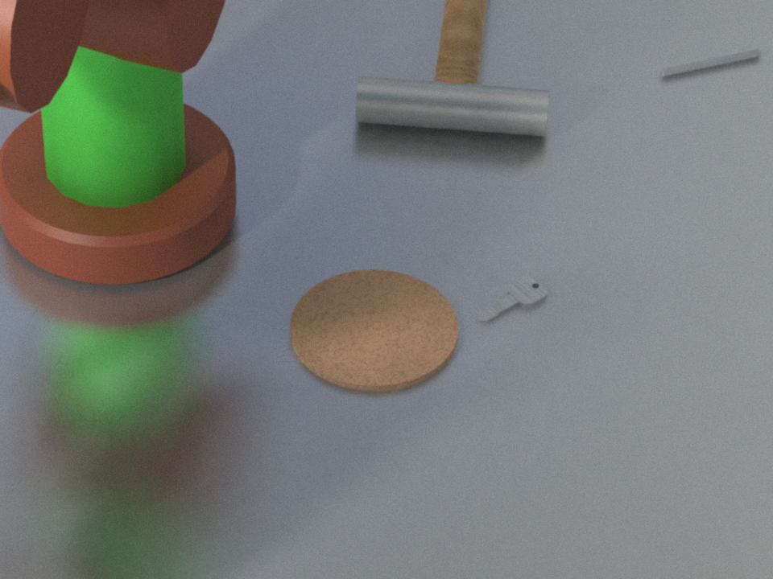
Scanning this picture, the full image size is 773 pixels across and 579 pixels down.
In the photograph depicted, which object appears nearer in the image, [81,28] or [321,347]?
[81,28]

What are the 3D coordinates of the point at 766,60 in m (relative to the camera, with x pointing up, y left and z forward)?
(0.137, -0.227, 1.777)

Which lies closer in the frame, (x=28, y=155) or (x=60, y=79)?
(x=60, y=79)

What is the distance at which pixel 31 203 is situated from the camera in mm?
1618

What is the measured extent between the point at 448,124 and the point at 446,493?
28.2 cm

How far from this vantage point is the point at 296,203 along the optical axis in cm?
167.4

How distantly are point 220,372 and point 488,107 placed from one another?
0.246m

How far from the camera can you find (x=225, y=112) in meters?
1.732

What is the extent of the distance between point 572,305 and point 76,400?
10.82 inches

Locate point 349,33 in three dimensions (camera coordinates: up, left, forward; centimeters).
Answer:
(15.4, 2.2, 178.9)

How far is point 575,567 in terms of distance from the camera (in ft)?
4.850

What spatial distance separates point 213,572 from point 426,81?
1.227ft

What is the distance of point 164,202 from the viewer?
5.316 ft

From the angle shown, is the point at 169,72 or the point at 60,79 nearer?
the point at 60,79

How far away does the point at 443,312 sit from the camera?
5.268ft

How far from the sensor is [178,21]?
1515 millimetres

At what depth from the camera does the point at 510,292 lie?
1620 millimetres
